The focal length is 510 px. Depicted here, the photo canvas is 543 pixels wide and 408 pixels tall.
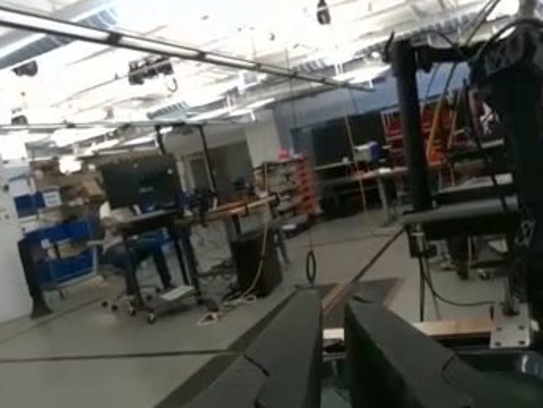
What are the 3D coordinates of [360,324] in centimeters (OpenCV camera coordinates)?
(1.5, 2.1, 8.6)

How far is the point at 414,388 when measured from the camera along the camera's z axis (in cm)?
6.3

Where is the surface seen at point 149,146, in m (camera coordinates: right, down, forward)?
(-1.494, -0.700, 6.334)

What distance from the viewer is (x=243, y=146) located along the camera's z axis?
6223mm

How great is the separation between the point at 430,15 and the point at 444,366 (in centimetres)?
663.3

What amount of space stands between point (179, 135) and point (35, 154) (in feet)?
5.605

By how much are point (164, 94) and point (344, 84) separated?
2174 mm

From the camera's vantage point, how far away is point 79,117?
6.186 meters

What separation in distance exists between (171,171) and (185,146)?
3.167 feet

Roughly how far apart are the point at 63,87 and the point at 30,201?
4.521 feet

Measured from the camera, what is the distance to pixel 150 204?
205.11 inches

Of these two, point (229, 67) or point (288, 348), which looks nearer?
point (288, 348)

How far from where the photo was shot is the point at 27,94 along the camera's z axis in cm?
597.8

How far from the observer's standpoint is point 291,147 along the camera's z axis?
632.7 centimetres

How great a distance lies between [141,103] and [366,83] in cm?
274.5

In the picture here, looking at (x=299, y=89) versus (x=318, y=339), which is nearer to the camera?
(x=318, y=339)

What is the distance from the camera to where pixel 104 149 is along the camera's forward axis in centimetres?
629.6

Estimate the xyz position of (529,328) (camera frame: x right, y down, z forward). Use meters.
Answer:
(0.377, 0.181, 0.727)

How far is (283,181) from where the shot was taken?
246.33 inches

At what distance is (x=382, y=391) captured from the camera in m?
0.073
